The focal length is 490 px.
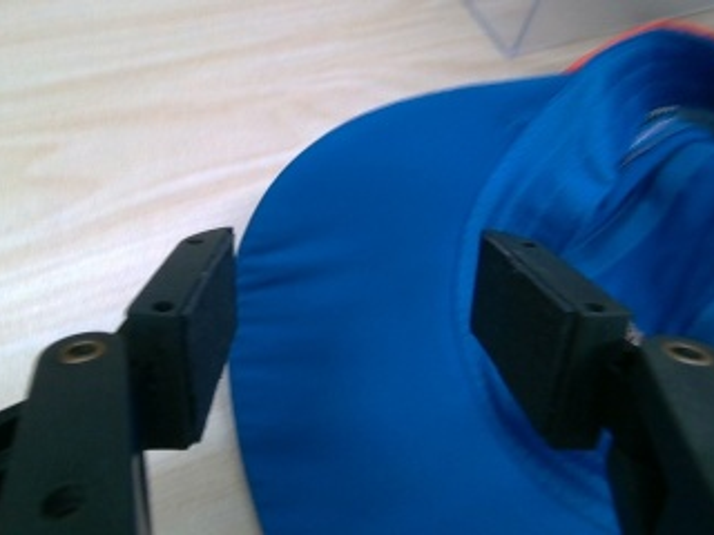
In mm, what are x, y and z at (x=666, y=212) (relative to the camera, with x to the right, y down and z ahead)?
(101, -18, 164)

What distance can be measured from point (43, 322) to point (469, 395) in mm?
129

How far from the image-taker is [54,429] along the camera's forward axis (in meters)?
0.054

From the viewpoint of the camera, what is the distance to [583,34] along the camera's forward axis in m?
0.229

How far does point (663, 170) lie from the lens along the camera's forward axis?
0.166 m

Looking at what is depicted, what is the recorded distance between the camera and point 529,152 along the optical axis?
0.150 meters

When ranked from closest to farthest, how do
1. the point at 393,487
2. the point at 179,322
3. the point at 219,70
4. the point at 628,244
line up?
the point at 179,322
the point at 393,487
the point at 628,244
the point at 219,70

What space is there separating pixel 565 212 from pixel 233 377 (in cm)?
10.8

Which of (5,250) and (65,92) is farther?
(65,92)

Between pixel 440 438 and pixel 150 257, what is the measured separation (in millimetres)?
106

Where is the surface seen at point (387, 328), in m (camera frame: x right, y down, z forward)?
(0.009, 0.018, 0.145)

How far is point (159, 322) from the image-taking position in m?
0.071

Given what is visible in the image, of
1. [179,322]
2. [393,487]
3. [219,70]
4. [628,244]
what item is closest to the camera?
[179,322]

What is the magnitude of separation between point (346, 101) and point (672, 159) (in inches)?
4.61

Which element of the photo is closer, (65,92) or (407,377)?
(407,377)

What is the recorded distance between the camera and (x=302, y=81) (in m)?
0.199

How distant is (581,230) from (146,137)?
0.153m

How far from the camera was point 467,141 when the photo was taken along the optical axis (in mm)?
146

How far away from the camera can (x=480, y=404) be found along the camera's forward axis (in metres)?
0.143

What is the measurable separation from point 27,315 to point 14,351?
1.1 cm

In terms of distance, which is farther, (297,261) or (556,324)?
(297,261)

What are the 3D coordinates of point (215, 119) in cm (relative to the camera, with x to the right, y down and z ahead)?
(-5.5, -5.7, 18.4)

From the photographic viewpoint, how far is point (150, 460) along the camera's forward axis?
0.128 metres
